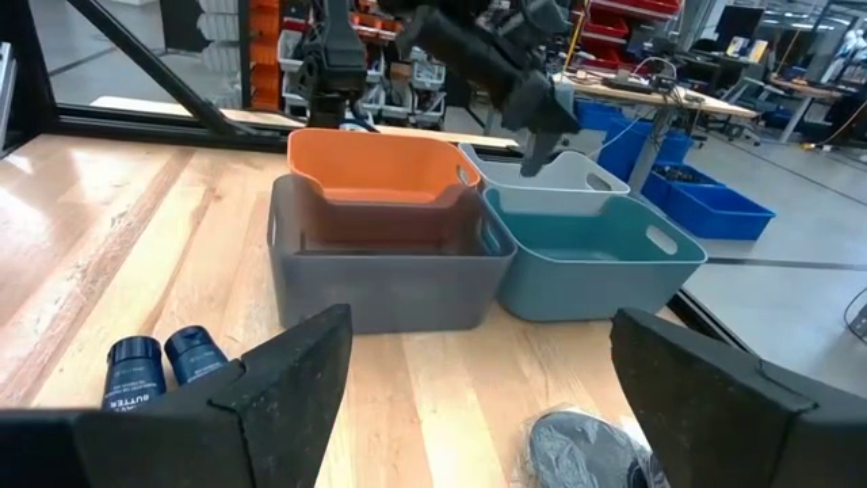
The lateral and vertical move bringing the gripper in line with the dark grey puff near (585, 448) is 3.4 inches right and 6.6 inches down.
The approach-axis offset between the TCP and the dark grey puff near (585, 448) is 4.9 inches.
